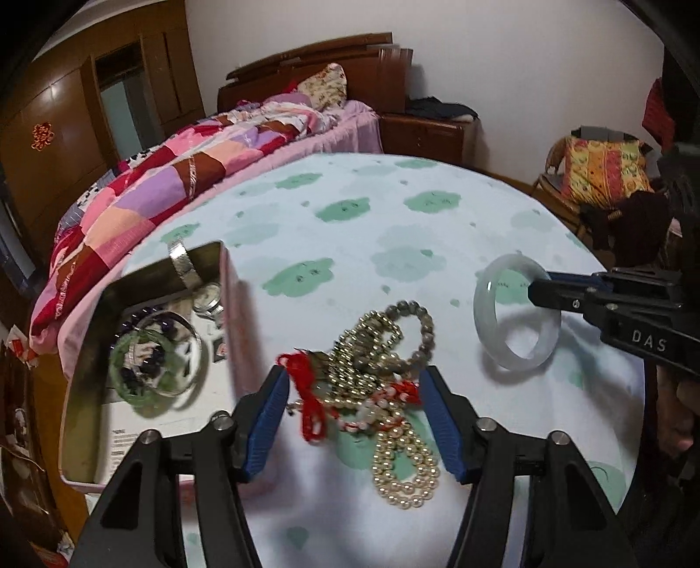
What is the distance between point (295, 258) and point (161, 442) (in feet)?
0.694

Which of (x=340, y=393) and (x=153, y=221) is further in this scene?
(x=153, y=221)

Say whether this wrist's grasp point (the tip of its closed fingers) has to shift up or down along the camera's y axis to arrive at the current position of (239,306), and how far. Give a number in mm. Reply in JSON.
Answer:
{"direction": "up", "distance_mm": 31}

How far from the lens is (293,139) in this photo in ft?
3.538

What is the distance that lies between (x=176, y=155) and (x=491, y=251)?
125.1cm

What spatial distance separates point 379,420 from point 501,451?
0.288 ft

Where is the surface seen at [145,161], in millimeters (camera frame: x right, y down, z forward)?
(-908, -612, 792)

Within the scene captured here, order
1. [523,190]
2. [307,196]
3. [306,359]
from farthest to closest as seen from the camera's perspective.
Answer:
[523,190], [307,196], [306,359]

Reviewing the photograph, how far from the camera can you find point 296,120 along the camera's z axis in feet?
3.560

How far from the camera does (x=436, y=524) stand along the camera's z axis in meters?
0.098

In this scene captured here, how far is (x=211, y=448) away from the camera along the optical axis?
0.200ft

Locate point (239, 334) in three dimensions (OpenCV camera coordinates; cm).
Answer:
(-7.7, 2.2, 17.2)

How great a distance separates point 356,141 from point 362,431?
1471 millimetres

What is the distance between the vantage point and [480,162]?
152.4 cm

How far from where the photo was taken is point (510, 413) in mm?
133

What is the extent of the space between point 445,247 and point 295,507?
239 millimetres

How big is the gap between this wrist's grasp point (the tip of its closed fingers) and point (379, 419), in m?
0.036

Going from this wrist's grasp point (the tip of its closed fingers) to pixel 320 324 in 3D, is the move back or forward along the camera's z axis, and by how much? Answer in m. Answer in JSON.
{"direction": "forward", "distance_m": 0.067}

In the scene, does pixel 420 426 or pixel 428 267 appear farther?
pixel 428 267

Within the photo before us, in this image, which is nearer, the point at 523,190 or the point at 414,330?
the point at 414,330

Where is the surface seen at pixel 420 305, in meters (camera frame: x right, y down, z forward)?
(0.051, 0.003, 0.200)

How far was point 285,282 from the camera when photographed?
23.2cm

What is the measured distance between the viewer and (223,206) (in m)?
0.344

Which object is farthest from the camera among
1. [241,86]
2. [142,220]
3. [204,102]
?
[204,102]

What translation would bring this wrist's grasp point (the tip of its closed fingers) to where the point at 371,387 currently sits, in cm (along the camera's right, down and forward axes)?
(1.1, 1.6, 2.2)

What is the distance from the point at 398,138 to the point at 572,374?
1610mm

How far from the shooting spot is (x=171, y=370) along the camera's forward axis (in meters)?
0.157
